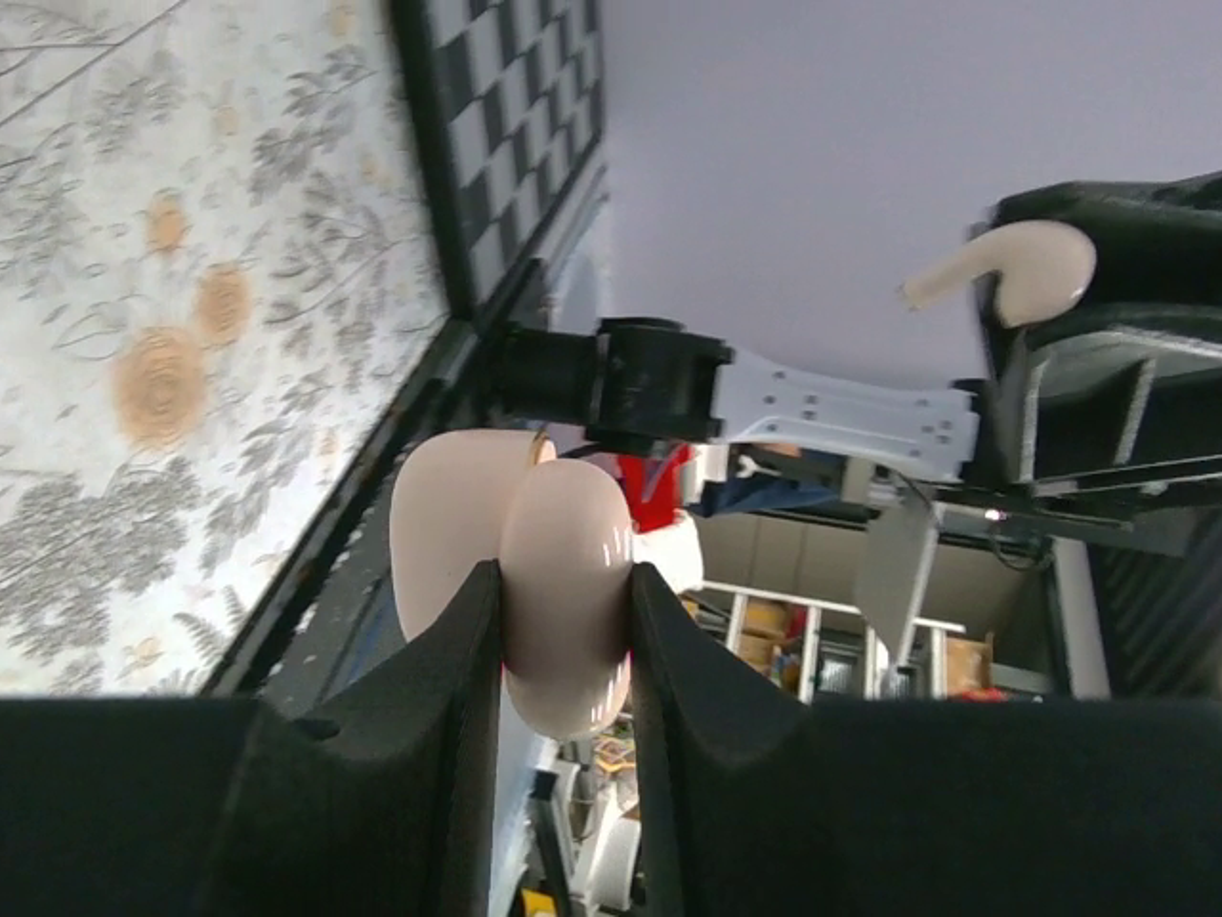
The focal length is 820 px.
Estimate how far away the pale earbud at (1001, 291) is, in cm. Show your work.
True span ≈ 1.7 cm
Endpoints: (989, 232), (1009, 325)
Apparent span = sqrt((1009 - 989)^2 + (325 - 232)^2) = 95 px
Depth = focal length * true span / apparent span = 820 * 1.7 / 95 = 14.7 cm
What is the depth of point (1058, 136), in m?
0.666
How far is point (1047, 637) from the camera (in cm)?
463.0
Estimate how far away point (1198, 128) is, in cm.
63.6
